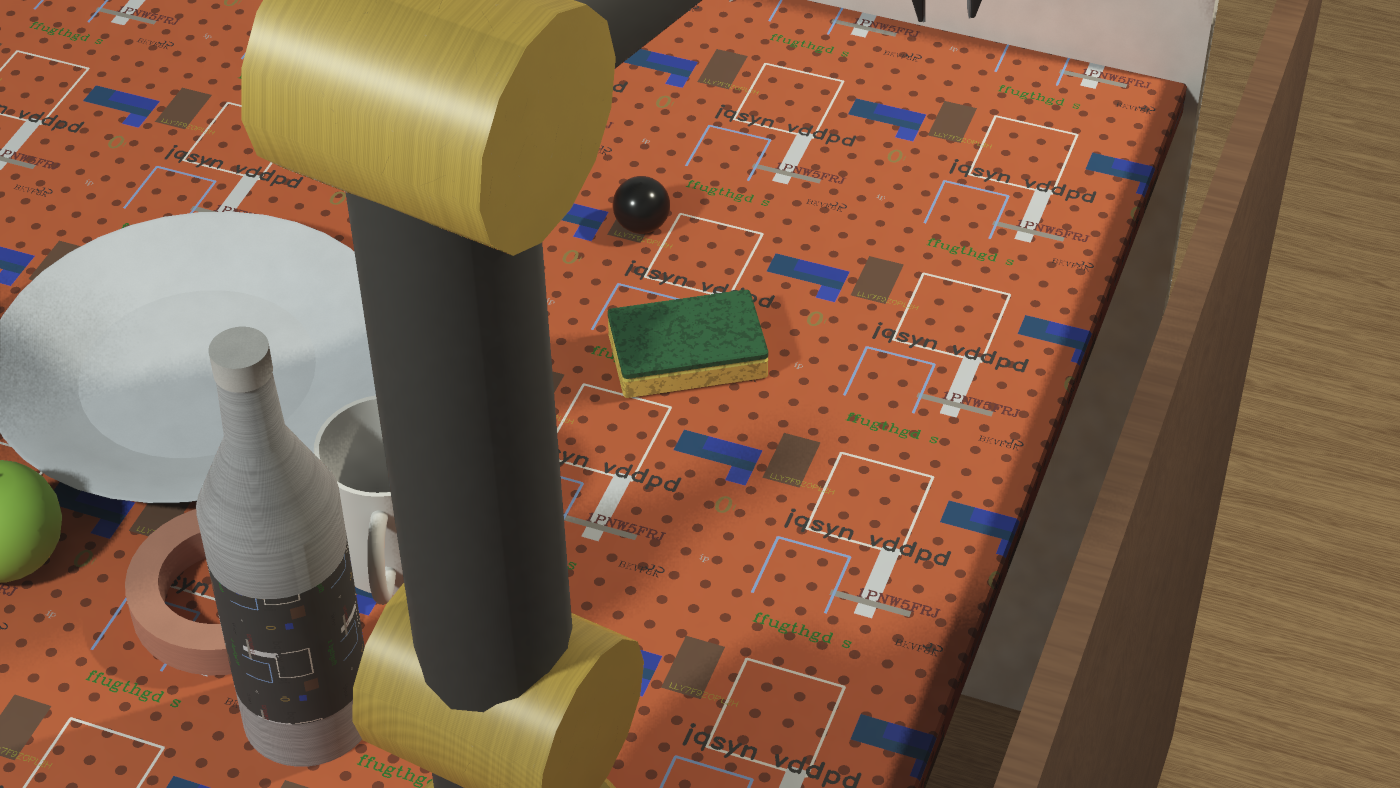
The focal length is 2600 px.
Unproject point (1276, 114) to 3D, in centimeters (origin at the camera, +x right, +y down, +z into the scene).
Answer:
(37.5, -18.2, 169.3)

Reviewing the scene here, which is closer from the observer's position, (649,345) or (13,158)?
(649,345)

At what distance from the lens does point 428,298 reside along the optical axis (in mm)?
1059

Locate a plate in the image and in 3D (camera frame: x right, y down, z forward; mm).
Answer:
[147,335], at (-368, -39, 1731)

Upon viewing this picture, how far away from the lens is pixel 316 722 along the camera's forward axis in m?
1.464

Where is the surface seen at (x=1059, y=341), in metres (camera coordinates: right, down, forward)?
(0.239, -0.035, 1.726)

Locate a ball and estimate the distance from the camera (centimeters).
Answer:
[641,204], 177.4 centimeters

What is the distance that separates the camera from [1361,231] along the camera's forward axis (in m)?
2.960

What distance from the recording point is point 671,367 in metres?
1.678

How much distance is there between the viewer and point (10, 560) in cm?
155.0

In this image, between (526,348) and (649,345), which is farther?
(649,345)

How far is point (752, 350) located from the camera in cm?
168.8

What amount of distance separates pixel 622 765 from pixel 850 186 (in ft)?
1.710

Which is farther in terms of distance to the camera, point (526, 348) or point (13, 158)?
point (13, 158)

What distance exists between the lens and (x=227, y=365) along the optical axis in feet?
4.239

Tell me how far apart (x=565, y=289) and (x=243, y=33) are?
0.379 m

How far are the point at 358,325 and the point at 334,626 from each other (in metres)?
0.346

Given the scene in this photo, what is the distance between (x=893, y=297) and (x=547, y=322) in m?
0.660

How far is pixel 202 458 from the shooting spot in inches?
65.04
